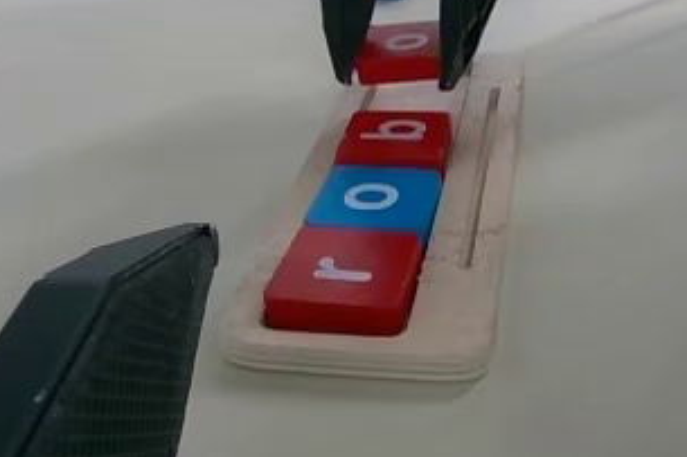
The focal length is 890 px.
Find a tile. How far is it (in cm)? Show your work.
Pixel: (341, 280)
Opposite edges: (274, 276), (416, 286)
Size in pixels = sqrt((416 - 274)^2 + (286 - 276)^2) = 142 px
Actual size: about 3.1 cm
Depth = focal length * actual size / size in pixels = 890 * 3.1 / 142 = 19.4 cm
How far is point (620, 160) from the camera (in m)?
0.266
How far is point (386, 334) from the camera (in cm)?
18.2
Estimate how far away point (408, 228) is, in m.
0.208
